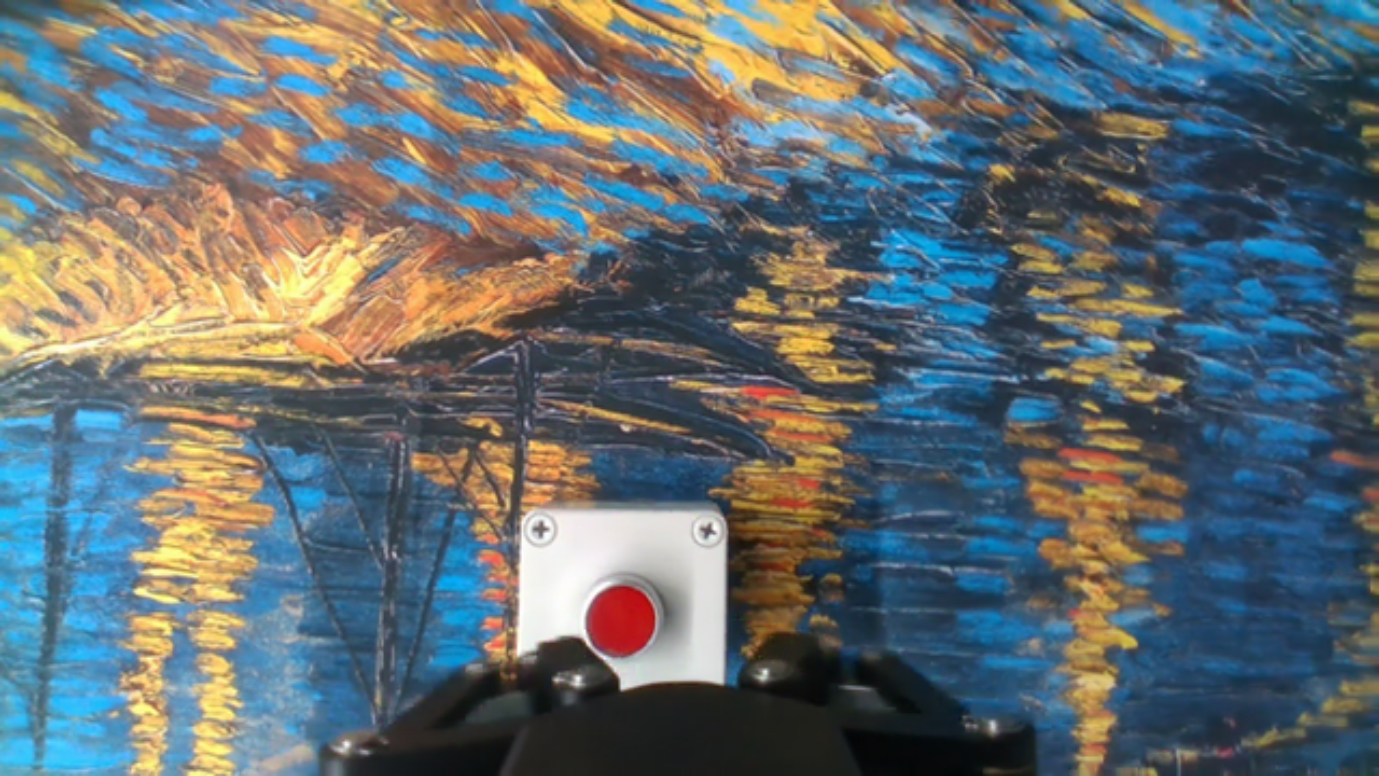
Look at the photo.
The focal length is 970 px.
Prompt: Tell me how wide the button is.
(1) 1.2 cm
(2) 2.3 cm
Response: 2

